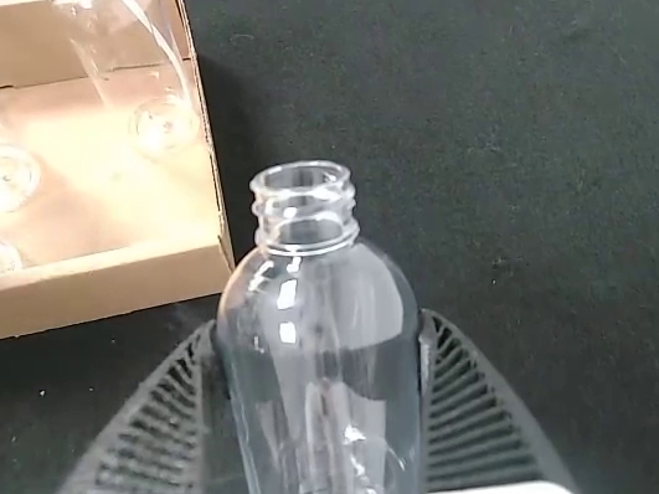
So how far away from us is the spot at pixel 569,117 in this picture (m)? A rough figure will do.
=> ~0.30 m
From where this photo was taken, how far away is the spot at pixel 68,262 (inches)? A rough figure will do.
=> ~9 in
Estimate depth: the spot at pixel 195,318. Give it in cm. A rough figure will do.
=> ~26 cm
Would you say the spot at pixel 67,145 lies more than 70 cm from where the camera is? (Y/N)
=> N
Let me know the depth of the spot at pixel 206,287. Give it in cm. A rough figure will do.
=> ~26 cm
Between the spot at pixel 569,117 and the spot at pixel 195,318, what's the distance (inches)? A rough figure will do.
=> ~9 in
